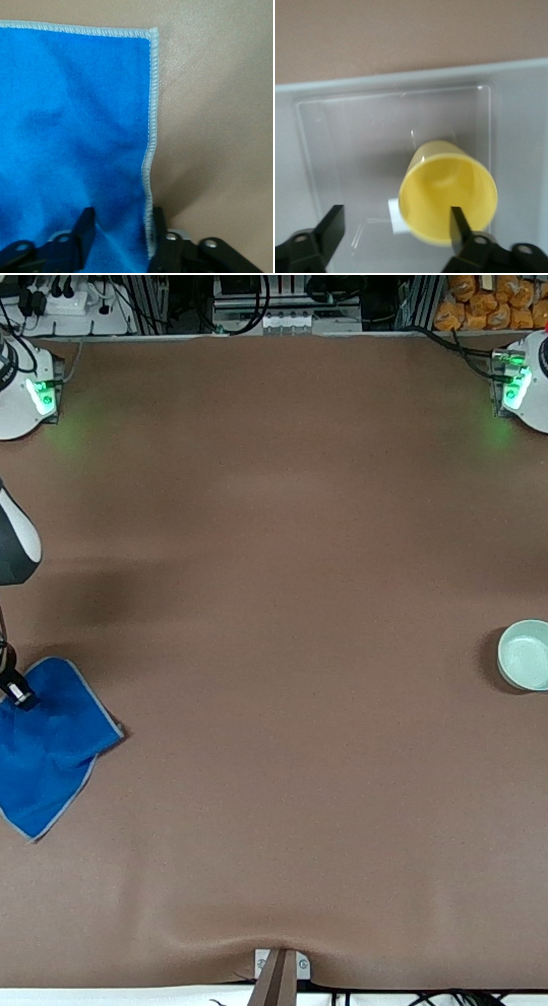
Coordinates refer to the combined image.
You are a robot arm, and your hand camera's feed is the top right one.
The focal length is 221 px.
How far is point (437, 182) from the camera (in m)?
0.250
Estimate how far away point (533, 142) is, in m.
0.242
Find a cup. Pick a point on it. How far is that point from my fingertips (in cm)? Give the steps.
Where the fingertips would meet: pixel (397, 222), depth ≈ 16.4 cm
Cup: pixel (446, 190), depth ≈ 24.2 cm
Forward = object depth − fingertip depth = 24.2 − 16.4 = 7.8 cm
Right of the fingertips ≈ 4.9 cm
Down from the fingertips ≈ -0.5 cm
Total distance = √(forward² + right² + down²) = √(7.8² + 4.9² + (-0.5)²) = 9.2 cm
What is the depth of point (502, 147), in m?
0.244
